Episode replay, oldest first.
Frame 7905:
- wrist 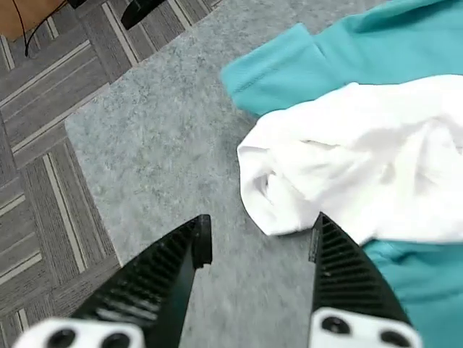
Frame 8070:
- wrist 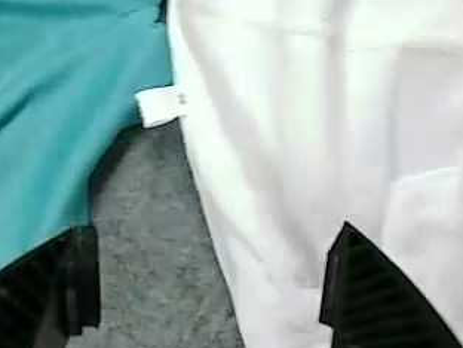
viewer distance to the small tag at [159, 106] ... 25.7 centimeters
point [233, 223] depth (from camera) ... 26.1 centimeters
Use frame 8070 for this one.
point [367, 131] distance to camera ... 26.4 centimeters
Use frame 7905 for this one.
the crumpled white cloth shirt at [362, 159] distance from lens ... 21.7 centimeters
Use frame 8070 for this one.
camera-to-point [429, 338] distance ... 10.3 centimeters
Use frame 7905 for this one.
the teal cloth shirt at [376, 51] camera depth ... 24.4 centimeters
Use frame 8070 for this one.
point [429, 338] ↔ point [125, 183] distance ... 17.1 centimeters
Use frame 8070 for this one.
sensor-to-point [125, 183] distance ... 25.9 centimeters
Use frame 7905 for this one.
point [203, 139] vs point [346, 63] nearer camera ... point [346, 63]
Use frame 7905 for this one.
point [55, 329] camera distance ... 7.2 centimeters
